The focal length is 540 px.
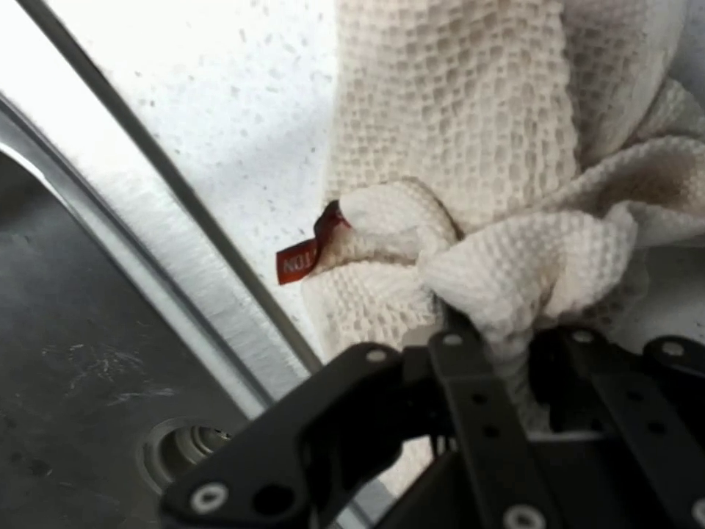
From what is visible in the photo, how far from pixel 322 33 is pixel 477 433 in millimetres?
134

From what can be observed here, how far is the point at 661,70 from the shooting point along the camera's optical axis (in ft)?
0.43

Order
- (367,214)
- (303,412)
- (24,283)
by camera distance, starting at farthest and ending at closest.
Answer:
(24,283) → (367,214) → (303,412)

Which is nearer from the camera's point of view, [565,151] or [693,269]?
[565,151]

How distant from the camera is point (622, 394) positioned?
93 mm

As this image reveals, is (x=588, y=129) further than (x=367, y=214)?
No

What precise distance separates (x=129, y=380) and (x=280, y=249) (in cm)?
28.1

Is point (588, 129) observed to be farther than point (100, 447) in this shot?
No

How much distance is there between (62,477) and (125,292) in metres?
0.21

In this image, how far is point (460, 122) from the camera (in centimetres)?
13.9

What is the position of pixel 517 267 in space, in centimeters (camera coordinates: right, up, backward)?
(4.0, -0.1, -12.7)

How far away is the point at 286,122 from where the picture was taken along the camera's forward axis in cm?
18.4

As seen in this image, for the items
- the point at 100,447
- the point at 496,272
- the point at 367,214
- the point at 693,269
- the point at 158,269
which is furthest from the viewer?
the point at 100,447

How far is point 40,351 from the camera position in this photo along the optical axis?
42.2 centimetres

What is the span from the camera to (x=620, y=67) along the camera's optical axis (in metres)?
0.13

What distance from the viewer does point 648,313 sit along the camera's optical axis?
19.7 cm

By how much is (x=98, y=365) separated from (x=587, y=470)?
413 millimetres

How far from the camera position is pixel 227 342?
23.1 cm

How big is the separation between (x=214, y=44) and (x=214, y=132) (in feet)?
0.10

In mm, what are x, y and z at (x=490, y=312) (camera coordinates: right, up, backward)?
(33, -11, -126)

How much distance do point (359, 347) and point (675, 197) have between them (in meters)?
0.10

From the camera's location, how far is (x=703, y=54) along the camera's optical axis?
15.5cm

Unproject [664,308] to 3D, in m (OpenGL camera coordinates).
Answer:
(0.118, -0.017, -0.195)
